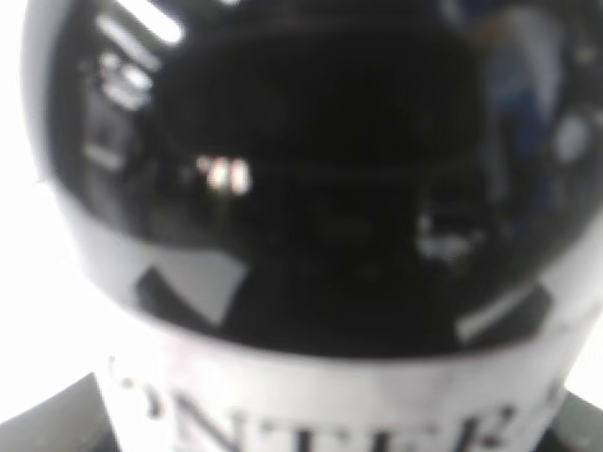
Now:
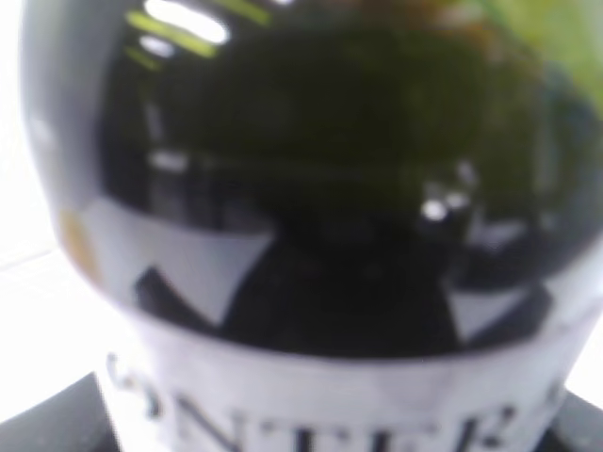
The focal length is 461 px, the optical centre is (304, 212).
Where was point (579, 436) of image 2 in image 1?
on the gripper
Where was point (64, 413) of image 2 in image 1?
on the gripper
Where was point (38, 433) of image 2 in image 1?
on the gripper
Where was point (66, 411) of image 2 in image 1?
on the gripper
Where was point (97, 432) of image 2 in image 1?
on the gripper
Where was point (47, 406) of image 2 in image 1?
on the gripper
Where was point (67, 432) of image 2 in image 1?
on the gripper
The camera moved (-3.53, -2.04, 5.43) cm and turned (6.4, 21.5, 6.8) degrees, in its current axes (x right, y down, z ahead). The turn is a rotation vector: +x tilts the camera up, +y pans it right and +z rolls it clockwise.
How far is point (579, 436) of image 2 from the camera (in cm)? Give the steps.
Match in image 1: it moves with the camera, so can't triangulate
Estimated depth ~ 6.4 cm
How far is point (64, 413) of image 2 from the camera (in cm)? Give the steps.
Match in image 1: it moves with the camera, so can't triangulate
Estimated depth ~ 7.0 cm
